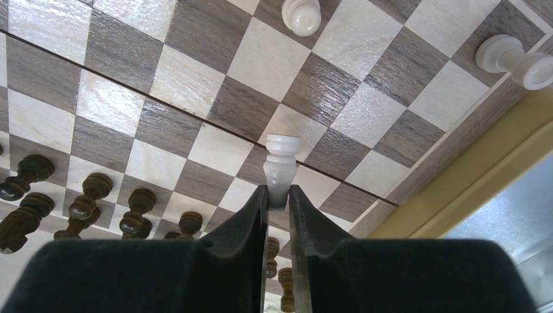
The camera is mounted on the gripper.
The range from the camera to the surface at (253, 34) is 0.128 m.
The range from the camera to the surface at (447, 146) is 0.167 m.
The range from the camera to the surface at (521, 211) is 0.238 m.
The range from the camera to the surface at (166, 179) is 0.177 m.
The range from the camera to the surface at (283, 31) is 0.127 m.
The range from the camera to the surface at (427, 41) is 0.131 m.
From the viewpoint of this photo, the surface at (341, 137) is 0.162 m away.
